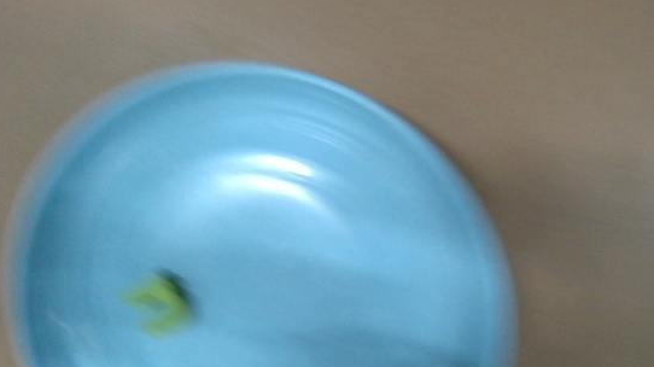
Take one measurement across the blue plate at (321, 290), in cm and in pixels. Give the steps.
Real span ~ 20.8 cm
Edge pixels: (9, 290), (513, 290)
Span in pixels = 513 - 9 = 504 px
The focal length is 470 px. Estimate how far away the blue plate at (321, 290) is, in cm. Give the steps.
Depth = focal length * real span / span in pixels = 470 * 20.8 / 504 = 19.4 cm
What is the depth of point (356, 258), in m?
0.196
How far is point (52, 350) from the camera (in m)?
0.201
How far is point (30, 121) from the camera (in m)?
0.204
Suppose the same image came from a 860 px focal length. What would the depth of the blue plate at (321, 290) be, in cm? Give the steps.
Depth = focal length * real span / span in pixels = 860 * 20.8 / 504 = 35.5 cm
